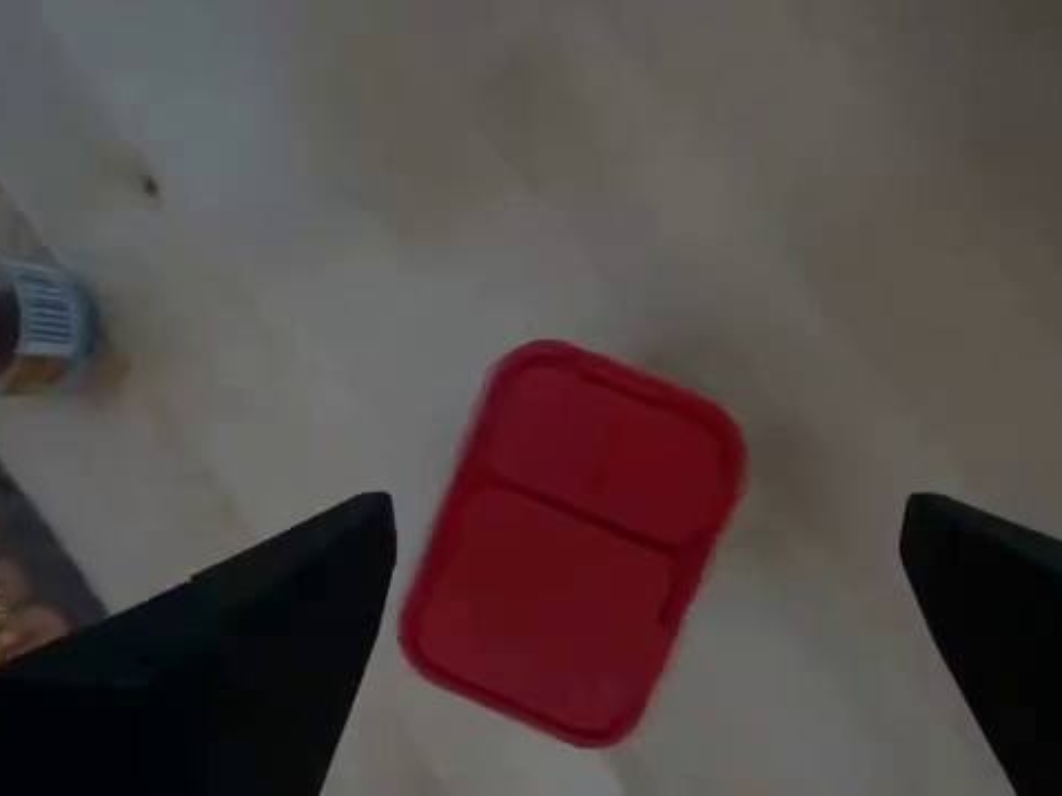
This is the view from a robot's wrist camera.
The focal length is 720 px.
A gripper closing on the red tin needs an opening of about 0.046 metres.
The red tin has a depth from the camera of 0.123 metres.
